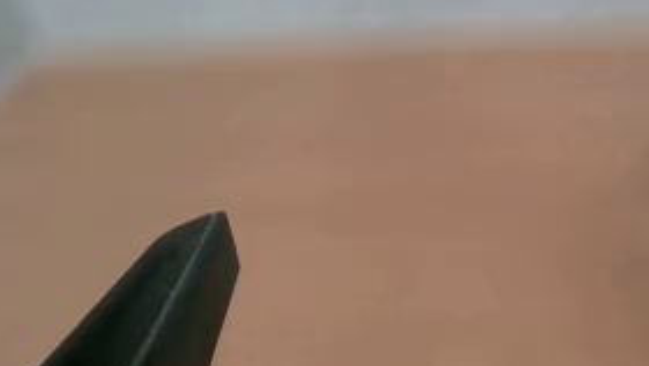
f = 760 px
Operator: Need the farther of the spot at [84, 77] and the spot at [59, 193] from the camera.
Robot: the spot at [84, 77]
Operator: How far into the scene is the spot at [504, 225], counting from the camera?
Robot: 480 millimetres
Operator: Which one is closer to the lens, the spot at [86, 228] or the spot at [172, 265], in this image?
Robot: the spot at [172, 265]
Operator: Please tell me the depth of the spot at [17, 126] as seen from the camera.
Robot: 695 millimetres
